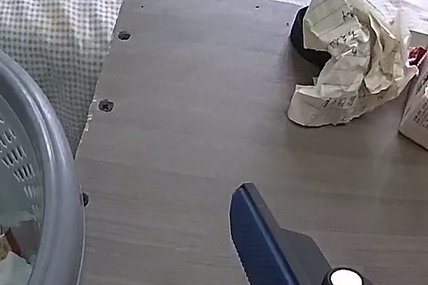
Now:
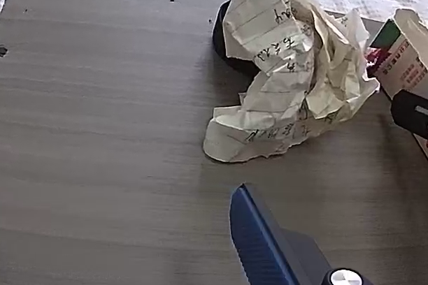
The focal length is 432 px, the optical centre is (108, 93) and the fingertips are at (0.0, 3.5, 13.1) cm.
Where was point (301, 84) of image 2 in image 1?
[361, 66]
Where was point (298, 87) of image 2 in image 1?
[359, 68]
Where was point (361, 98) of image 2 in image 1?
[405, 78]
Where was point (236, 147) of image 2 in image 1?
[312, 112]
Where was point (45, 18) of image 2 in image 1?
[158, 13]
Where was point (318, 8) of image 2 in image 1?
[373, 13]
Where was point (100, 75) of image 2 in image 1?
[206, 57]
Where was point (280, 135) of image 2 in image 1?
[346, 105]
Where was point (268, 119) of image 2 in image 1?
[338, 90]
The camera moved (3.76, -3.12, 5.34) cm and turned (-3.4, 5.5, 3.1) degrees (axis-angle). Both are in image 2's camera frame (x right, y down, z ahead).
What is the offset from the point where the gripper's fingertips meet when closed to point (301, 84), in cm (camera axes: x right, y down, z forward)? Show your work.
Same point in image 1: (361, 66)
Lens distortion: too large to triangulate
Depth by eye ≈ 16.8 cm
Right of the camera ≈ 8.1 cm
Down from the camera ≈ -0.4 cm
Offset = (right, down, depth) - fingertips = (8.1, -0.4, 16.8) - (0.0, 3.5, 13.1) = (8.1, -3.9, 3.7) cm
Between the fingers? no
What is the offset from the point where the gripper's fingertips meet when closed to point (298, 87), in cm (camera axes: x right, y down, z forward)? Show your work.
Same point in image 1: (359, 68)
Lens distortion: too large to triangulate
Depth by eye ≈ 16.8 cm
Right of the camera ≈ 7.9 cm
Down from the camera ≈ -0.2 cm
Offset = (right, down, depth) - fingertips = (7.9, -0.2, 16.8) - (0.0, 3.5, 13.1) = (7.9, -3.7, 3.7) cm
Between the fingers? no
